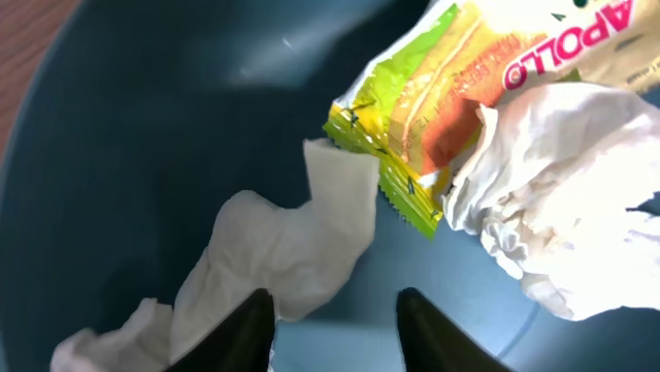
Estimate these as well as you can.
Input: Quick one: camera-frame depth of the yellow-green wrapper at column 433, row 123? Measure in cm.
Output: 9.7
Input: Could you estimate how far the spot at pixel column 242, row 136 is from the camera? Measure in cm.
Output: 12.3
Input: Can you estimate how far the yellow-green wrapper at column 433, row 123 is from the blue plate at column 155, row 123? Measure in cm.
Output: 8.5
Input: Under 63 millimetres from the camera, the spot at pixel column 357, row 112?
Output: no
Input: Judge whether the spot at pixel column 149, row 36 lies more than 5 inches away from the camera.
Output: no
